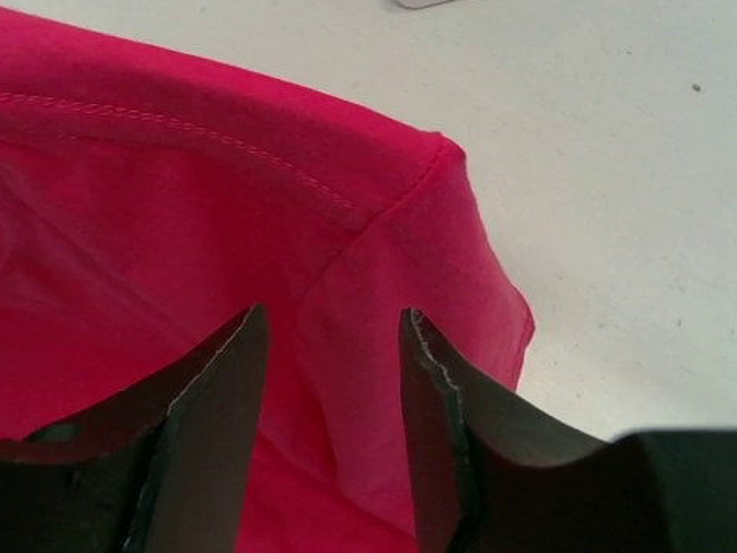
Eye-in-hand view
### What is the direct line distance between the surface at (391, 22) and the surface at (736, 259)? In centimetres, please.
31.3 cm.

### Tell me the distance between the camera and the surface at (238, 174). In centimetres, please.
13.9 cm.

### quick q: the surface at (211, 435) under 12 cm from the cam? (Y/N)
Y.

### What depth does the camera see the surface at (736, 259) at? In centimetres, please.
40.1 cm.

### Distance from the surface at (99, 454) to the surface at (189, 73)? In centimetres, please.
8.4 cm.

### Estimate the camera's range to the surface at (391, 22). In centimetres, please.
50.3 cm.

